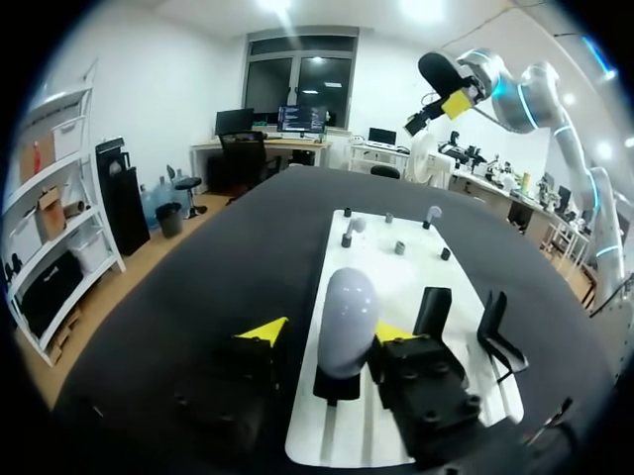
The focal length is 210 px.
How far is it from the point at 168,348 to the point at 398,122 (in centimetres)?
292.6

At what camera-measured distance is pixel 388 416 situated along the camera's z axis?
0.253ft

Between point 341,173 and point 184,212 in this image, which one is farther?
point 184,212

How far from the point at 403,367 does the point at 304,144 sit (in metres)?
2.12

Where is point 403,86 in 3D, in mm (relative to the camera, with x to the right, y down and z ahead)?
(1008, -2033, 2024)

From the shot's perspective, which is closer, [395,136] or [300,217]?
[300,217]

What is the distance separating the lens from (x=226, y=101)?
229.0cm

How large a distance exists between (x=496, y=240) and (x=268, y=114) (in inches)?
126.34

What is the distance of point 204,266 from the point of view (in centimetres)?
18.1

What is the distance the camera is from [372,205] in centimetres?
36.7

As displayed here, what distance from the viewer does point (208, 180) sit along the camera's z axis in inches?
99.98

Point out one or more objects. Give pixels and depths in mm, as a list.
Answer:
- white board [396,288]: 170 mm
- black stand [335,386]: 80 mm

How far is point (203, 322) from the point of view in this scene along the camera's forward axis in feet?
0.42

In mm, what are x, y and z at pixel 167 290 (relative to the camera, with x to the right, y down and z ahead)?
(-143, 44, 144)

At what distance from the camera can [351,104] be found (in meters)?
2.29

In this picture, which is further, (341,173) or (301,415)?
(341,173)

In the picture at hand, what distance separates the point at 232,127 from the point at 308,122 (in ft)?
3.37

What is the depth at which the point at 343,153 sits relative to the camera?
2.54 meters
